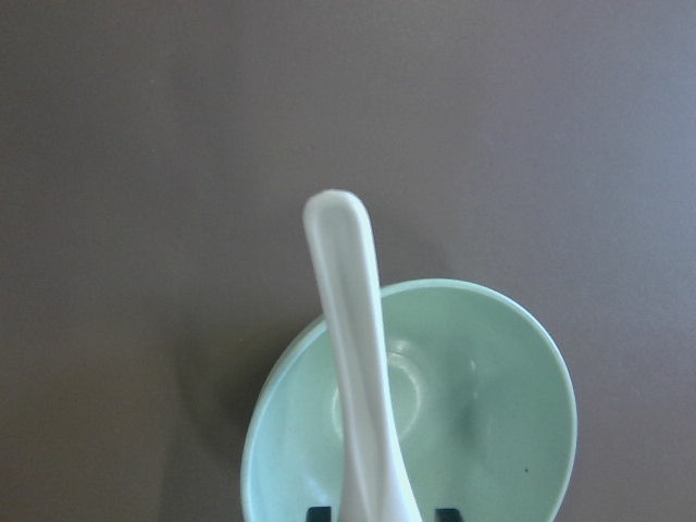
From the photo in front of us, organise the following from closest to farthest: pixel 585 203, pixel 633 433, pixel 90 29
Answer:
pixel 90 29 < pixel 585 203 < pixel 633 433

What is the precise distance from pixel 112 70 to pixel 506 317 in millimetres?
177

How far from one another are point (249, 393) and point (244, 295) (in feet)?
0.141

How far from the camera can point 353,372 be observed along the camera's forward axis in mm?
206

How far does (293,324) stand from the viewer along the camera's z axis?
221 millimetres

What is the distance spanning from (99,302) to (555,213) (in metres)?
0.214

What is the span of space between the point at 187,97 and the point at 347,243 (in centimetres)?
8.8

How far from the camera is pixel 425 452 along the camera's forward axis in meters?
0.232

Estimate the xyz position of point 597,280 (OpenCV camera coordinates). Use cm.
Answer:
(13.1, 0.8, 26.6)

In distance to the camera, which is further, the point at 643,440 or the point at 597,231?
the point at 643,440

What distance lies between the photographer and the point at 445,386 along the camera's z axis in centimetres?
23.0

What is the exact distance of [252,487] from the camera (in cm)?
16.6

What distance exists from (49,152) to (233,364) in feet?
0.358

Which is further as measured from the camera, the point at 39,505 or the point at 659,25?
the point at 659,25

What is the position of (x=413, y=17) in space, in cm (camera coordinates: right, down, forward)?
(2.9, -11.0, 22.5)

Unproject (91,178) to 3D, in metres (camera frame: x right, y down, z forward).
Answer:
(-0.099, -0.033, 0.195)

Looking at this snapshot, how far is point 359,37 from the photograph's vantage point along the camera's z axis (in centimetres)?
21.9

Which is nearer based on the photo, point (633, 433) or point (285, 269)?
point (285, 269)

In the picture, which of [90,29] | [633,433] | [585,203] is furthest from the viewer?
[633,433]

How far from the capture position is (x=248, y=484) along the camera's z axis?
16.2cm

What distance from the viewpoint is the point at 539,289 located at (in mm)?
256

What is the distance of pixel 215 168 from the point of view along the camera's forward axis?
0.207m

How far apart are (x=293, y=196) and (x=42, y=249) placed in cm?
9.9
